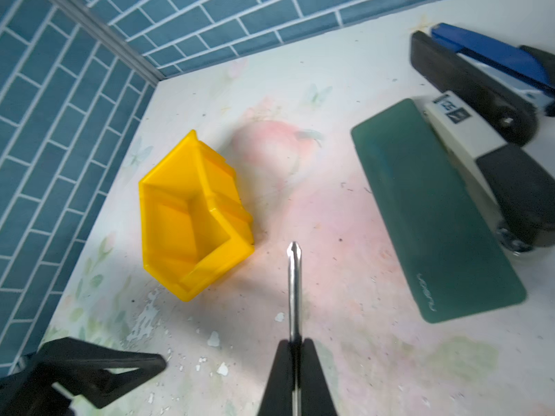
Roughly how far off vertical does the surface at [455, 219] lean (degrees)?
85

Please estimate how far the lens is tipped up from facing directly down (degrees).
39

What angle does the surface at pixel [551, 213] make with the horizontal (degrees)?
6

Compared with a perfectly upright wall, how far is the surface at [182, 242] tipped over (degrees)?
0

